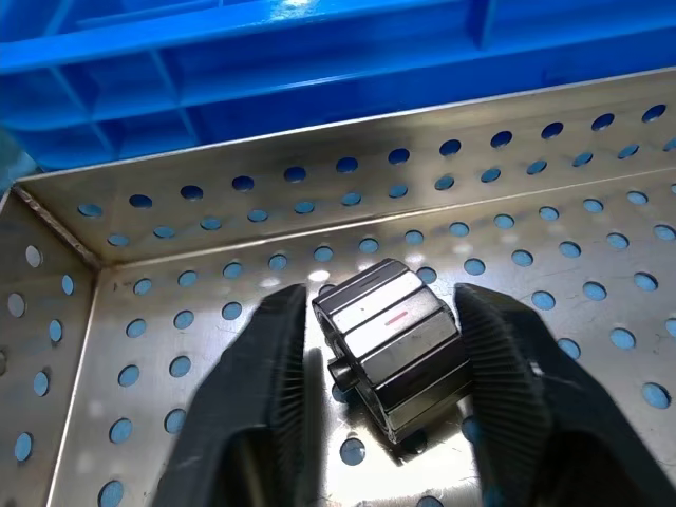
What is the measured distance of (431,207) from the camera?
13.6 centimetres

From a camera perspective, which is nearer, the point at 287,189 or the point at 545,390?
the point at 545,390

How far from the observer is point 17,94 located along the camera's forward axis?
0.109 metres

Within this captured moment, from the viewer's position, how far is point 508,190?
134 millimetres

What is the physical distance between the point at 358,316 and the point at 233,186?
0.053m

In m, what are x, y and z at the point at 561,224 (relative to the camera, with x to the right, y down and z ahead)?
(0.071, -0.011, 0.129)

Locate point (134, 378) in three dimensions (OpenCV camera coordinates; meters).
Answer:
(-0.055, 0.033, 0.115)

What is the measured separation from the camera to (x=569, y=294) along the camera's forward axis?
11.6cm

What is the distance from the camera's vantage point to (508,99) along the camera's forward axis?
0.105 metres

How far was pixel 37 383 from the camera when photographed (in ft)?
0.338

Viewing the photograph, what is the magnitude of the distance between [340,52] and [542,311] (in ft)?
0.293

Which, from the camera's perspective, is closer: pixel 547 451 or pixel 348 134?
pixel 547 451

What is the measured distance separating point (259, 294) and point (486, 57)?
0.311 ft

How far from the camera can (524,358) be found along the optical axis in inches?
2.70

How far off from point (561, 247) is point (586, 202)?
0.021 meters

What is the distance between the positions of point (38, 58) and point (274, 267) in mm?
81

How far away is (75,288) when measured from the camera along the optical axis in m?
0.124

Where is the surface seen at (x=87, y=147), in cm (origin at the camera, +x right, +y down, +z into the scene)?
(-7.5, -3.4, 12.6)

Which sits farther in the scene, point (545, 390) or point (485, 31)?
point (485, 31)

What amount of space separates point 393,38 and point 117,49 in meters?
0.070

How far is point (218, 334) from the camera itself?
0.119m
